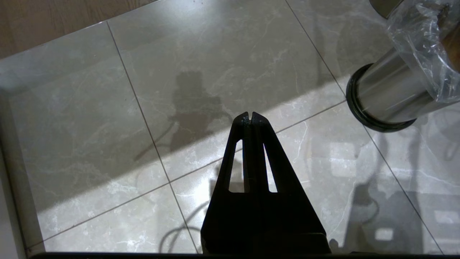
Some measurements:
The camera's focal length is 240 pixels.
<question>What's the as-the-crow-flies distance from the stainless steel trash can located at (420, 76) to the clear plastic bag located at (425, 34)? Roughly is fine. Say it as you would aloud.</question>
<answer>eighty millimetres</answer>
